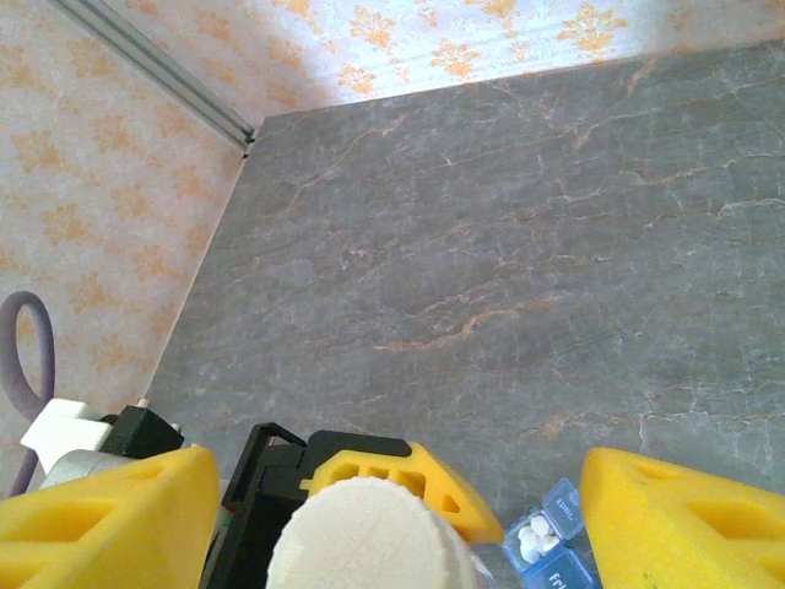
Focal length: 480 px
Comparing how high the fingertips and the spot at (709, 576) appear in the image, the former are higher.
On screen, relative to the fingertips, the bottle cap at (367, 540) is lower.
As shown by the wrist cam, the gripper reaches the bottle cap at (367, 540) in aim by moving down.
